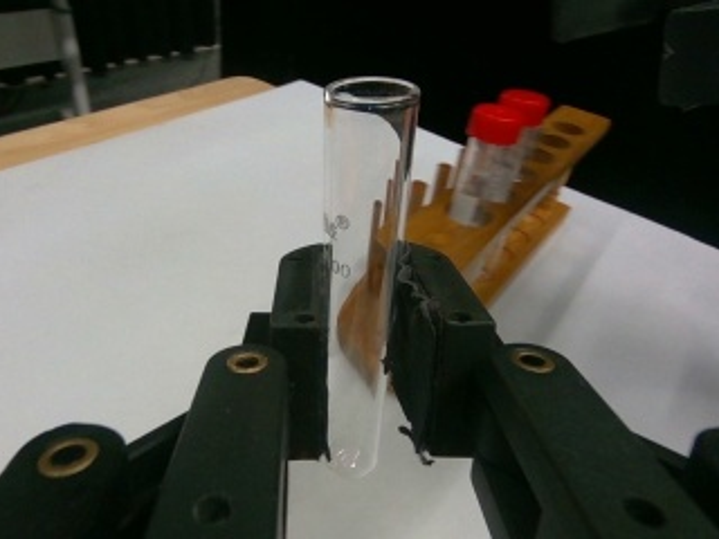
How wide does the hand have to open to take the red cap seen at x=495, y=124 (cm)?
2.0 cm.

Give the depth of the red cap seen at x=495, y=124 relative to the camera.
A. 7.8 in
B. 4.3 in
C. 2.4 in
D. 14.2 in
A.

